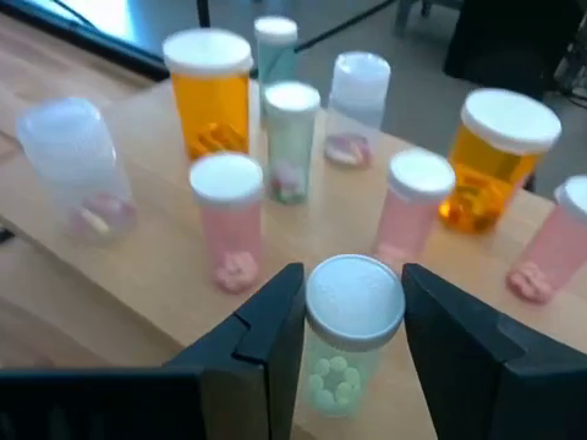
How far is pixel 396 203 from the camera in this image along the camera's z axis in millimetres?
158

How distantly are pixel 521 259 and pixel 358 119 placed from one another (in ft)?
0.38

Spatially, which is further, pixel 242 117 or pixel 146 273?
pixel 242 117

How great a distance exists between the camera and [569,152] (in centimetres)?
192.6

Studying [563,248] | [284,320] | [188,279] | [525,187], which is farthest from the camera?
[525,187]

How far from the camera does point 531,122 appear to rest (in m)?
0.18

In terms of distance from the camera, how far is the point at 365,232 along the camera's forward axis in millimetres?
216

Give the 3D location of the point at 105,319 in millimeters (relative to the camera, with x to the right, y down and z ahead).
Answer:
(-101, 54, 224)

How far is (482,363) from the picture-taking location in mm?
63

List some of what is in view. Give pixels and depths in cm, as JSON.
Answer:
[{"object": "green bottle", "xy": [350, 330], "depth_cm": 9.2}]

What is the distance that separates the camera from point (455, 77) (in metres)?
2.41

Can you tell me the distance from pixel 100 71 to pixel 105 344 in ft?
1.02

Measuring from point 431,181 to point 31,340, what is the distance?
0.21 metres

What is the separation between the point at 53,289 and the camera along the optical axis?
23.6 cm

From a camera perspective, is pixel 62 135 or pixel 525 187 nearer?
pixel 62 135

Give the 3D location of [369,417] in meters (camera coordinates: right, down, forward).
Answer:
(0.029, 0.075, 0.150)

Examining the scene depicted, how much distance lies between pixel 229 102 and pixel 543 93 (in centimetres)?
258.8

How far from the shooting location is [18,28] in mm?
476
